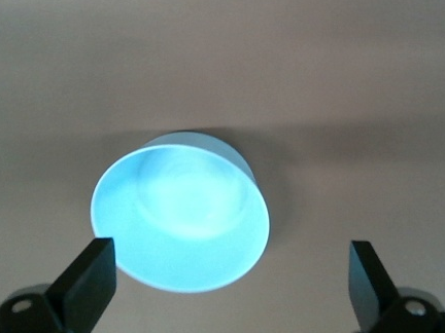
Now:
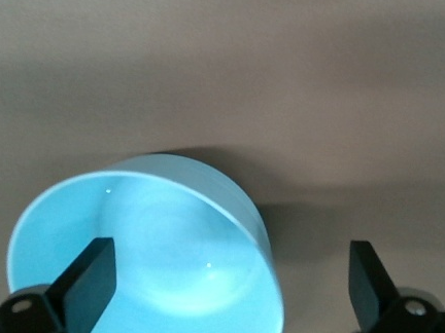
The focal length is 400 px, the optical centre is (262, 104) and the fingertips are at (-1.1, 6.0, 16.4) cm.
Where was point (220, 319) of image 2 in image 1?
[224, 239]
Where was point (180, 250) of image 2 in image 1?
[196, 194]
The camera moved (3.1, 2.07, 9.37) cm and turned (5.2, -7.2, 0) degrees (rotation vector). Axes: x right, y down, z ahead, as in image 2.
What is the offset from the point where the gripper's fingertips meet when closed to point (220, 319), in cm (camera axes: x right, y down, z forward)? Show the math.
In image 1: (224, 239)
Lens distortion: small
Without the rotation = (224, 239) rotated by (-5.2, 7.2, 0) degrees = (274, 280)
Parallax in x = 274 - 220 = 54 px
Pixels from centre = 274 - 262 = 12 px
Depth = (focal length * move right - pixels from centre * move ahead) / parallax = (400 * 3.1 - 12 * 9.37) / 54 = (1240 - 112.44) / 54 = 1127.56 / 54 = 20.9 cm
Right of the camera ~ -2.2 cm
Down from the camera ~ 11.4 cm
Offset = (right, down, depth) - fingertips = (-2.2, 11.4, 20.9) - (-1.1, 6.0, 16.4) = (-1.1, 5.4, 4.5) cm
If I closed now, would that point be between the fingertips? no
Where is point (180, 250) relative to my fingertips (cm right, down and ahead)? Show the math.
In image 1: (196, 194)
Lens distortion: small
Without the rotation = (196, 194) rotated by (-5.2, 7.2, 0) degrees = (246, 232)
Parallax in x = 246 - 180 = 66 px
Pixels from centre = 246 - 262 = -16 px
Depth = (focal length * move right - pixels from centre * move ahead) / parallax = (400 * 3.1 - (-16) * 9.37) / 66 = (1240 - (-149.92)) / 66 = 1389.92 / 66 = 21.1 cm
Right of the camera = (x - centre x) * depth / focal length = (180 - 262) * 21.1 / 400 = -4.3 cm
Down from the camera = (y - centre y) * depth / focal length = (250 - 104) * 21.1 / 400 = 7.7 cm
Offset = (right, down, depth) - fingertips = (-4.3, 7.7, 21.1) - (-1.1, 6.0, 16.4) = (-3.2, 1.7, 4.7) cm
If I closed now, would that point be between the fingertips? no
